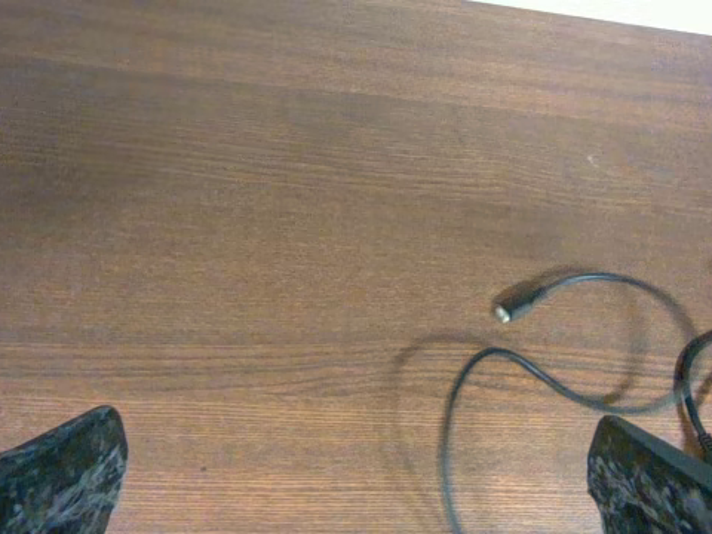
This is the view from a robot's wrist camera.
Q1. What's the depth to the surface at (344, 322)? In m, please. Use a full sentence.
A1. The estimated depth of the surface at (344, 322) from the camera is 0.368 m.

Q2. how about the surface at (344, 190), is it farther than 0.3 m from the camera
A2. yes

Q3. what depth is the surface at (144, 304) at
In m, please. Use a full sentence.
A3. Seen from the camera, the surface at (144, 304) lies at a depth of 0.354 m.

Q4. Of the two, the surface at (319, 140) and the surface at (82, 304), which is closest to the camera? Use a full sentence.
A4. Out of the surface at (319, 140) and the surface at (82, 304), closest to the camera is the surface at (82, 304).

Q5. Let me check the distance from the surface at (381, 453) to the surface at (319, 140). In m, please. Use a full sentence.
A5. The surface at (319, 140) lies at a distance from the surface at (381, 453) of about 0.265 m.

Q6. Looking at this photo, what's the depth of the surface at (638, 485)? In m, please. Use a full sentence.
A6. The camera is separated from the surface at (638, 485) by 0.080 m.

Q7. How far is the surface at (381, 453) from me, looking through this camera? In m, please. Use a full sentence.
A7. The surface at (381, 453) lies at roughly 0.335 m from the camera.

